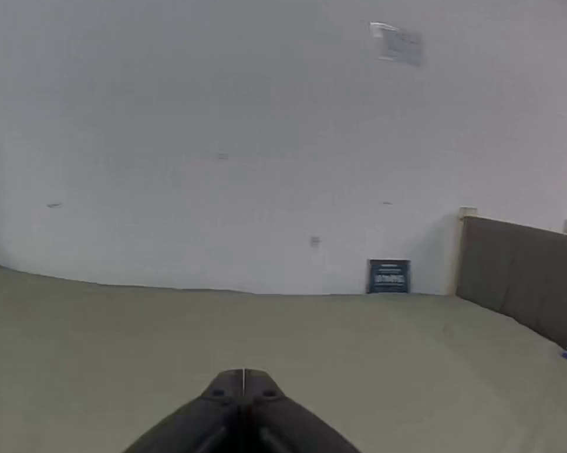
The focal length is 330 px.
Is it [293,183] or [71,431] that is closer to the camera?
[71,431]

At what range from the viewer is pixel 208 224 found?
1.134 meters

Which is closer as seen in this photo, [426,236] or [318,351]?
[318,351]

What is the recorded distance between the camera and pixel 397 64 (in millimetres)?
1165

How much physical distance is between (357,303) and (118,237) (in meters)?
0.856

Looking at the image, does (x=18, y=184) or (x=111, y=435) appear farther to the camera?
(x=18, y=184)

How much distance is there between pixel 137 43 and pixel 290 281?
1.047 m

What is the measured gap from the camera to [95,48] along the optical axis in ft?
3.282

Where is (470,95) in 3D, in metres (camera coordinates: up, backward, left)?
(0.548, -1.219, -0.805)

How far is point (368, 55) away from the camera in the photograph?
3.762 ft

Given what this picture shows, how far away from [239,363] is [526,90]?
5.511ft

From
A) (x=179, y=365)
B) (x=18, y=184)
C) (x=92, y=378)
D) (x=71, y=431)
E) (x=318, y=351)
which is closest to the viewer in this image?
(x=71, y=431)

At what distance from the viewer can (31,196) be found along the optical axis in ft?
3.370

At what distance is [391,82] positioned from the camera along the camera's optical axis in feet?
3.839

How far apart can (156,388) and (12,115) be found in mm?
1215

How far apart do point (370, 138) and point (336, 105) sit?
0.171 meters

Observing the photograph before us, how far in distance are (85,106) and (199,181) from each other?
52.3 cm

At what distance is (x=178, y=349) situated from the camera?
666 mm

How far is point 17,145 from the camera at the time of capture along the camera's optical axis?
0.995 metres

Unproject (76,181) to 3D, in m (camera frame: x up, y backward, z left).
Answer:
(0.168, -1.051, 0.749)

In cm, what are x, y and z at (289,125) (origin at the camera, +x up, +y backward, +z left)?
(35.6, -113.8, -2.6)

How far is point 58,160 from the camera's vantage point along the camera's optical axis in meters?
1.031

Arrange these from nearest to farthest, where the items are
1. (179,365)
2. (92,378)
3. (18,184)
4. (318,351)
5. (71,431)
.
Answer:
(71,431), (92,378), (179,365), (318,351), (18,184)
